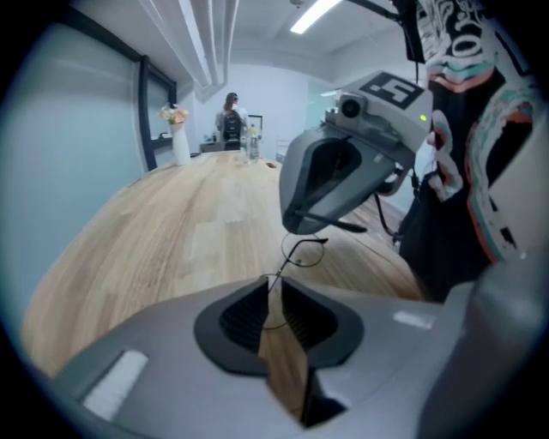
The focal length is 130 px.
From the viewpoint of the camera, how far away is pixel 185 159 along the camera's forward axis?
0.634 m

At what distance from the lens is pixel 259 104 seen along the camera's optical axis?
240.6 centimetres

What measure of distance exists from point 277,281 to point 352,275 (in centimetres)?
9.8

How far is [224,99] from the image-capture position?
2145 millimetres

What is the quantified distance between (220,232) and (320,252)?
0.159 meters

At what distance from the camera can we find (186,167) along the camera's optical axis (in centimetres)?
57.9

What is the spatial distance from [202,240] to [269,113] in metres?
3.424

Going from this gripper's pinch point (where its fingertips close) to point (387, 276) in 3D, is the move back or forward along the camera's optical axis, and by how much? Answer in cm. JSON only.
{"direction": "forward", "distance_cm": 2.8}

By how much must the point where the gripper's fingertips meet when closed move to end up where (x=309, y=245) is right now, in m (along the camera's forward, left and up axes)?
(0.079, -0.043, 0.007)

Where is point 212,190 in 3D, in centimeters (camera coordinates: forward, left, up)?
(33.7, 17.7, 6.8)

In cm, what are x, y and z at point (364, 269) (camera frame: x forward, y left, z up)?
(15.1, -12.4, -7.6)

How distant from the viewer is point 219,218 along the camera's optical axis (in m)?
0.236

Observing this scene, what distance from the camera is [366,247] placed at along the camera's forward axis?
0.610 feet

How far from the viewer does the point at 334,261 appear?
164mm

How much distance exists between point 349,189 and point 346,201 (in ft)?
0.034

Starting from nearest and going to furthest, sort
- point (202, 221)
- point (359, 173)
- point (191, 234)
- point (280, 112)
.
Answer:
point (359, 173) → point (191, 234) → point (202, 221) → point (280, 112)

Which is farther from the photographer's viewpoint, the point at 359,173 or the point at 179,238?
the point at 179,238

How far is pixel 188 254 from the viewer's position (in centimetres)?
16.1

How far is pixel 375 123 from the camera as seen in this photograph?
0.087 m

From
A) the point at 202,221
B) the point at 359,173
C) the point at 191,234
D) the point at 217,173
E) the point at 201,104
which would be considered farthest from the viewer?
the point at 201,104

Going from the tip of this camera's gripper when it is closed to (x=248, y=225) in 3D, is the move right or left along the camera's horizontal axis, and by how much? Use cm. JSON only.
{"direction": "left", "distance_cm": 5.6}

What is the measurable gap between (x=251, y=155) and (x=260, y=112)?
9.282 ft

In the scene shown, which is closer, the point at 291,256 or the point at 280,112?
the point at 291,256

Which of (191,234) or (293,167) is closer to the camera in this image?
(293,167)

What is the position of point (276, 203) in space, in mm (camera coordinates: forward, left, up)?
(291, -2, 26)

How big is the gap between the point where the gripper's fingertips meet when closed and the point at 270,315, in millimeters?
49
